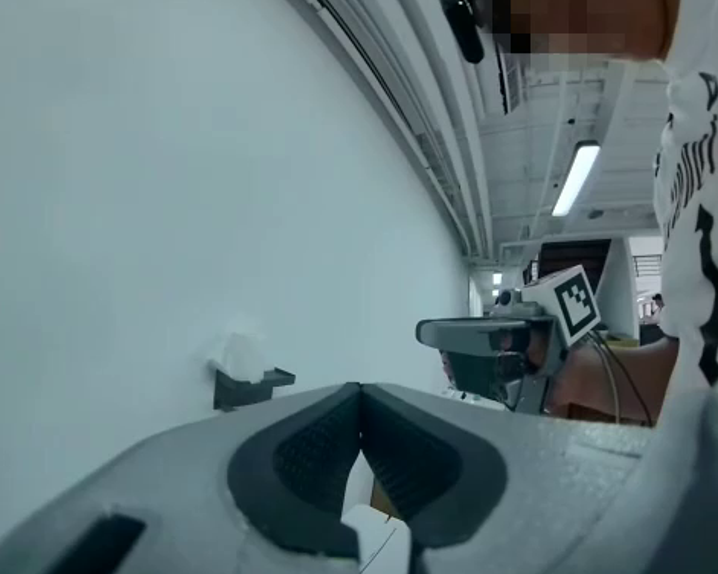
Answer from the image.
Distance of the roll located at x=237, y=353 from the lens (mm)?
496 mm

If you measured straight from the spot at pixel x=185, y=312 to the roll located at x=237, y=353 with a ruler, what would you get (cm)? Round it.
15 cm

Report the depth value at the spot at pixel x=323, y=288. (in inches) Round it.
31 in

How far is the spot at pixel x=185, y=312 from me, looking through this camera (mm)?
410 mm

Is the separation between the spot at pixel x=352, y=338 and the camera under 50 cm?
no

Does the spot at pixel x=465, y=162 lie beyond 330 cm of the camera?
no

